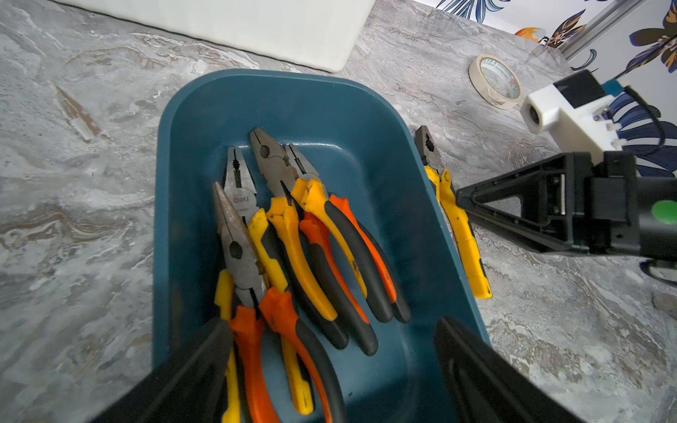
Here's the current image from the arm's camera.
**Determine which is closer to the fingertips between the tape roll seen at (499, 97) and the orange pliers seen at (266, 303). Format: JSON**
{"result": "orange pliers"}

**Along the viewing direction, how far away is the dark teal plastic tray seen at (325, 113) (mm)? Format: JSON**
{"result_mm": 200}

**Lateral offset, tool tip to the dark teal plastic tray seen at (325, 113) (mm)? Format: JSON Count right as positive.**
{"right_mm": -7}

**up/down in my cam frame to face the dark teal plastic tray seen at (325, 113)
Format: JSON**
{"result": "up"}

